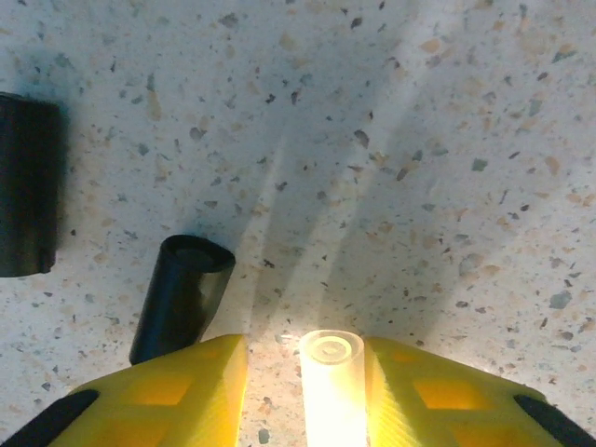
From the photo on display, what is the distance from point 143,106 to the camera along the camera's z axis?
0.079m

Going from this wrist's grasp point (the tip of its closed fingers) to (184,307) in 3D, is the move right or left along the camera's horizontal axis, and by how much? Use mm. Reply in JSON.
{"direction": "left", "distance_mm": 26}

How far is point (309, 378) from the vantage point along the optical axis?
0.286 ft

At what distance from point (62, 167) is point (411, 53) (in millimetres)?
82

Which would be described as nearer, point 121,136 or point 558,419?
point 558,419

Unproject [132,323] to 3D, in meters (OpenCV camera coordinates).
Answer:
(-0.044, 0.027, 0.096)

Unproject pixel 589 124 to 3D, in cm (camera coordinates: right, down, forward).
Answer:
(5.9, -2.0, 7.3)

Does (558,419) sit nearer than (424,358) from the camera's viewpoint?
Yes

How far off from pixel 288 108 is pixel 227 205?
0.084 ft

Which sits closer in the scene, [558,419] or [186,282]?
[558,419]

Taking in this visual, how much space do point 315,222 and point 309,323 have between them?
0.027 meters

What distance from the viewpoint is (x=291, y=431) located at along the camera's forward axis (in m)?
0.102

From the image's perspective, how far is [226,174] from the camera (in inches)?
3.23

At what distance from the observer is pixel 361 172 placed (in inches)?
3.13

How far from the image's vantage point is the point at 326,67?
0.242 feet

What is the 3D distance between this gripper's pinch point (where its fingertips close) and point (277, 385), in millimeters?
13

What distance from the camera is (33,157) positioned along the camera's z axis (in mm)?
76

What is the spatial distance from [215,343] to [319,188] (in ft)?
0.140

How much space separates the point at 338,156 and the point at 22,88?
0.072 m

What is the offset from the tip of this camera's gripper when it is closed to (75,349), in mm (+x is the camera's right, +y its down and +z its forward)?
(-63, 1, 7)

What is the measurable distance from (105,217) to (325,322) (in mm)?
60

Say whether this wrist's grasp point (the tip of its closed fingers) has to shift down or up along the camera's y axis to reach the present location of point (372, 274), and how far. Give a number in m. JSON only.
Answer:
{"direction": "up", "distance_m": 0.022}

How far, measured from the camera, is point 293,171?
8.1 centimetres

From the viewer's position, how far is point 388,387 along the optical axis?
6.7 cm

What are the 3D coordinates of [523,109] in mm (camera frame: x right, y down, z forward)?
(46, -23, 73)
